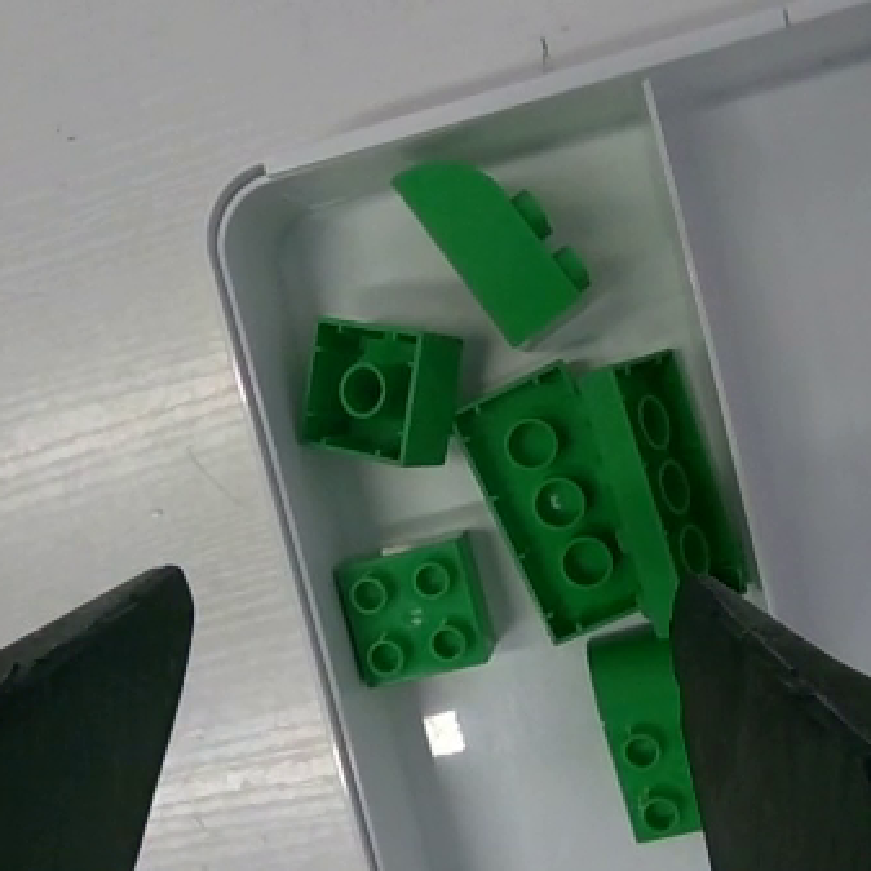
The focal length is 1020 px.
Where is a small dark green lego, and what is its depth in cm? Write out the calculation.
Location: (417, 606)
Edges: (350, 628), (481, 596)
Size in pixels = √((481 − 350)² + (628 − 596)²) = 135 px
Actual size ≈ 3.3 cm
Distance from the camera = focal length × actual size ÷ size in pixels = 1020 × 3.3 ÷ 135 = 24.9 cm
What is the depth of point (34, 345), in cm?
28.3
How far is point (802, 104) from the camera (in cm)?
24.4
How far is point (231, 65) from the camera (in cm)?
26.9
